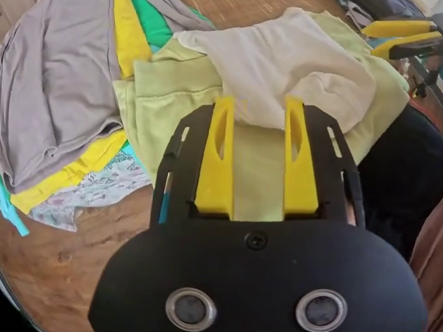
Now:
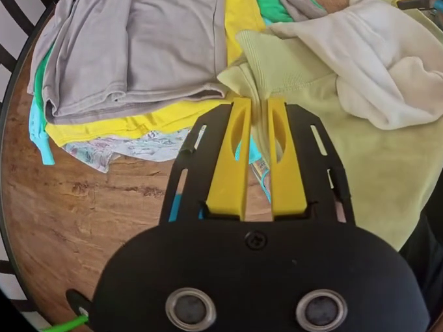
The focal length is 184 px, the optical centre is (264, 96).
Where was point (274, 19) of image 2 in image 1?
[160, 43]
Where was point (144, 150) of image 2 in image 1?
[95, 196]
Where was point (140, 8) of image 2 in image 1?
[50, 67]
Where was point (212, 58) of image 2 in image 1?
[112, 95]
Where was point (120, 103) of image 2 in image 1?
[55, 157]
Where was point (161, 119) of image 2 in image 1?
[89, 160]
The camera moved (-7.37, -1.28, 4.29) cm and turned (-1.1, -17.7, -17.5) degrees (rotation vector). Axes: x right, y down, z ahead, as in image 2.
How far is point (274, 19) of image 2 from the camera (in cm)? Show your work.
Match in image 1: (160, 43)
Lens distortion: too large to triangulate
Estimated depth: about 29.7 cm
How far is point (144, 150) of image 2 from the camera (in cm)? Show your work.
Match in image 1: (95, 196)
Lens distortion: too large to triangulate
Estimated depth: about 38.7 cm
